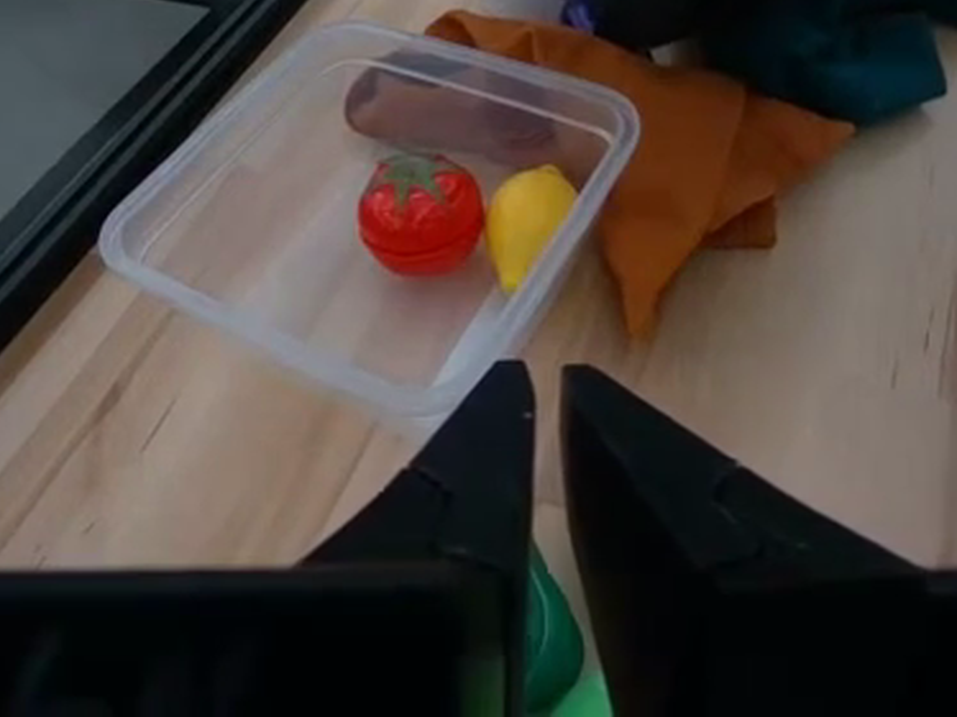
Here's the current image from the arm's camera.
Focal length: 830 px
- width of the red toy tomato, in metres?
- 0.051 metres
- Give the depth of the red toy tomato relative to the camera. Report lengths in metres.
- 0.340 metres
- Give me the depth of the orange cloth. Report lengths in metres.
- 0.348 metres
